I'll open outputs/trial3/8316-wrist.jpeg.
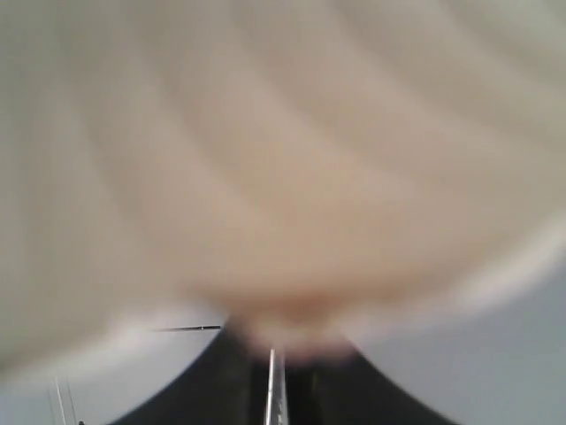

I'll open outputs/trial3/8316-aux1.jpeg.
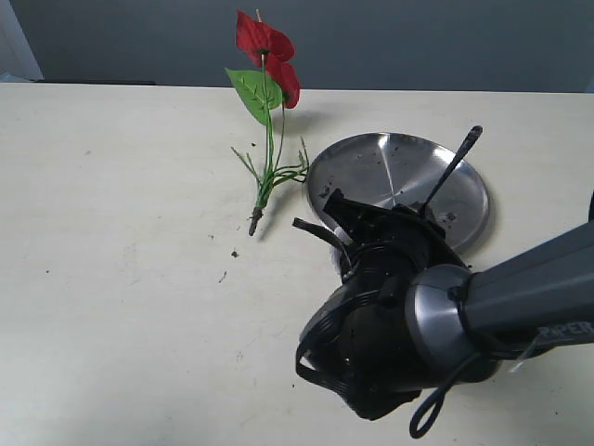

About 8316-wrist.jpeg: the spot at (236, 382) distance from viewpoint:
0.071 metres
